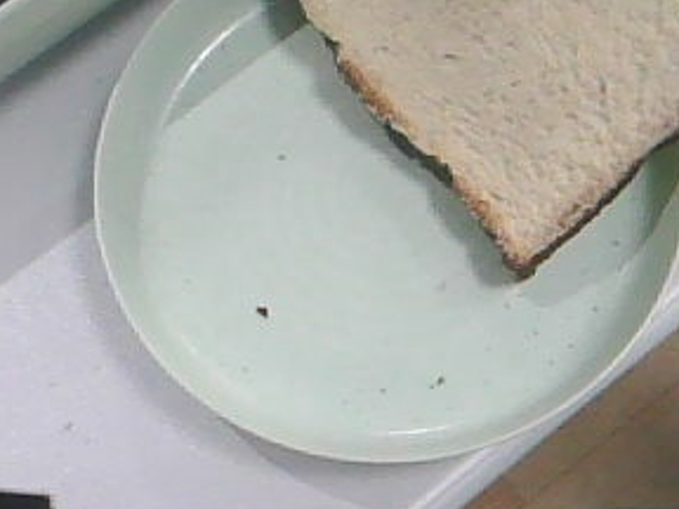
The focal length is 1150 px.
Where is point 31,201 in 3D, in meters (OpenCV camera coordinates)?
(-0.102, -0.018, 0.387)

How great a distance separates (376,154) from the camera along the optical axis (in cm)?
38.1

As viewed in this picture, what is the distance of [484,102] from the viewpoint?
362 millimetres

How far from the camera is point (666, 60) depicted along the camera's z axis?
34.8 cm

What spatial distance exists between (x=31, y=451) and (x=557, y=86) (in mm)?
199

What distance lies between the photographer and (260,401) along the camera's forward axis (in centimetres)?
35.5

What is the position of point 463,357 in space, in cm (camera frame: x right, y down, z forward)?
(3.8, 3.2, 35.6)

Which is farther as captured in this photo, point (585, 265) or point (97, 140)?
point (97, 140)

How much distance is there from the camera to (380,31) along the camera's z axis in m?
0.371

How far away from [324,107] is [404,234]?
0.052 metres

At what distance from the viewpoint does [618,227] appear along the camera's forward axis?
1.203 feet

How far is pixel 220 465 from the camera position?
35.5cm

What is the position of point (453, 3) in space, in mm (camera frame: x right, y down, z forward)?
(36, -79, 369)

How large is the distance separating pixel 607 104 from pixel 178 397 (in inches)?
6.28

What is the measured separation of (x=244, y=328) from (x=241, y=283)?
15 millimetres

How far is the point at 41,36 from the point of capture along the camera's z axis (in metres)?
0.366

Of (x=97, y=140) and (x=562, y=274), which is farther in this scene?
(x=97, y=140)

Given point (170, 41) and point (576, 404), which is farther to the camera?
point (170, 41)

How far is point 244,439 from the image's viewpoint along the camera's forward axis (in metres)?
0.357

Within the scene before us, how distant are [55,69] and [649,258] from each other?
0.684ft

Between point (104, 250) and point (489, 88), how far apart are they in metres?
0.129
